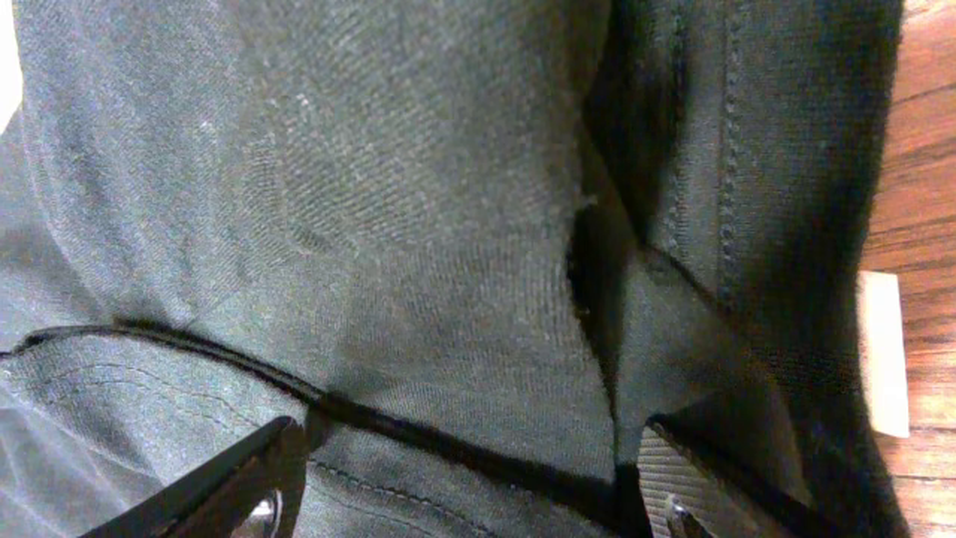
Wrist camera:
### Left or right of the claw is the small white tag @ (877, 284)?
right

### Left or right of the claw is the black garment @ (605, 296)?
right

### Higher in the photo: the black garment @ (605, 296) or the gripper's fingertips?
the black garment @ (605, 296)

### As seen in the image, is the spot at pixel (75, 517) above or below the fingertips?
below

